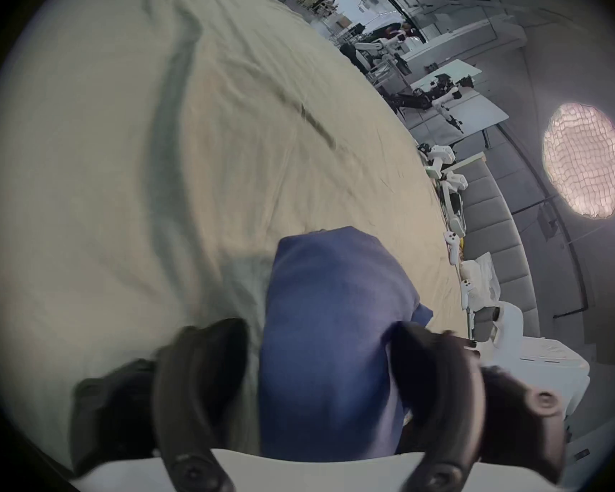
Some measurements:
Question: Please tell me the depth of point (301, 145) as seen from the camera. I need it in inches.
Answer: Approximately 7 inches

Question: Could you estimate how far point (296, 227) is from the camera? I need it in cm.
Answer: Approximately 15 centimeters

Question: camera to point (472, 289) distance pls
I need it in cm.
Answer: Approximately 65 centimeters

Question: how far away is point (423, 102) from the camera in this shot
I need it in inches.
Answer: Approximately 74 inches

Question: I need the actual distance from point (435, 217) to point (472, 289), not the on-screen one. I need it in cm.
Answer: Approximately 39 centimeters

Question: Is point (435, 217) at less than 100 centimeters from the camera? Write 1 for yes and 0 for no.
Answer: 1

